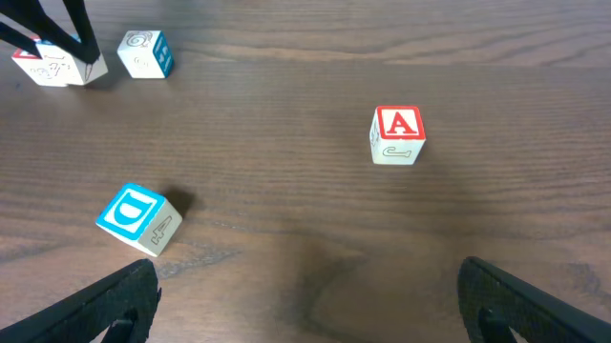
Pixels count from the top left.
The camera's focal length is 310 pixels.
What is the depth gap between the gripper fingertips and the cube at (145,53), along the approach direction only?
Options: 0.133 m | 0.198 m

0.198 m

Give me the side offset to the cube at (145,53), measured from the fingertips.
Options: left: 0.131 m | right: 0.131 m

left: 0.131 m

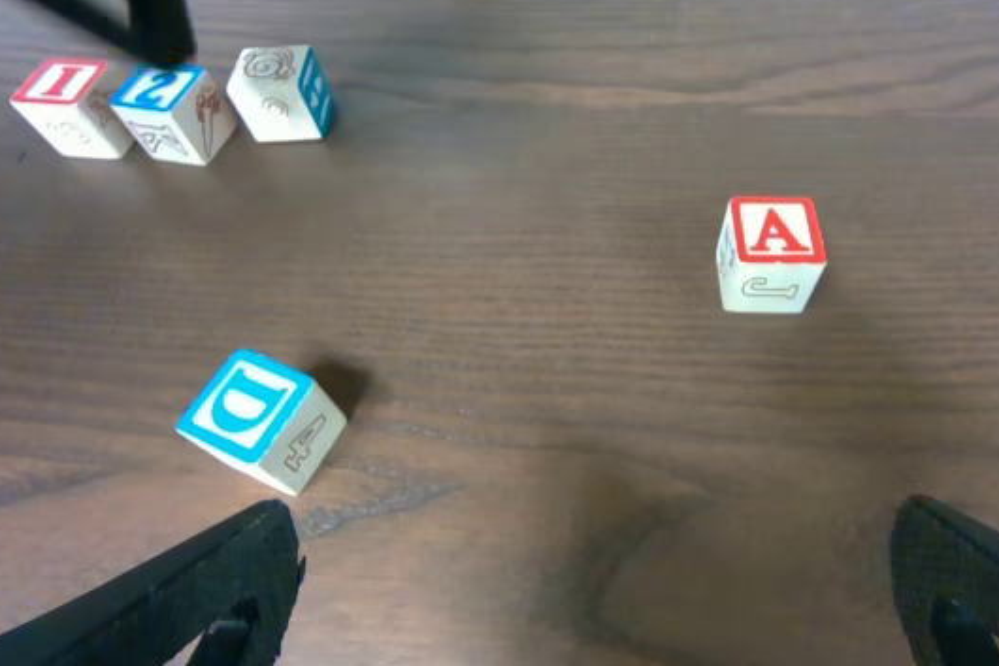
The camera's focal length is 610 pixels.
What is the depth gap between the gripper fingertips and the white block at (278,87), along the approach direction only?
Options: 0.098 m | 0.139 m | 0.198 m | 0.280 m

0.198 m

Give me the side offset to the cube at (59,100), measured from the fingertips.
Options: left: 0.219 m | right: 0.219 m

left: 0.219 m

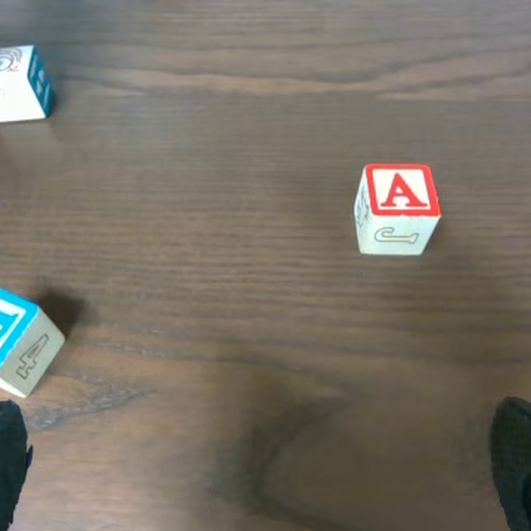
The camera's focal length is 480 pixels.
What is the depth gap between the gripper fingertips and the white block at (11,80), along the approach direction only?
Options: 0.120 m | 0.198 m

0.198 m

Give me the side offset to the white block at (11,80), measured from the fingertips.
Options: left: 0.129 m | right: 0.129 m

left: 0.129 m

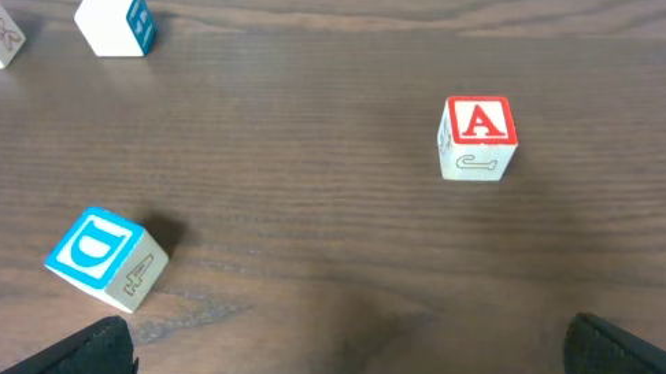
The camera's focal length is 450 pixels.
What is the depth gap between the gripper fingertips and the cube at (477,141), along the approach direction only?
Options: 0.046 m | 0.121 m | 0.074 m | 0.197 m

0.121 m

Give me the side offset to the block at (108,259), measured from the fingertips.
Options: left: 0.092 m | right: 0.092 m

left: 0.092 m

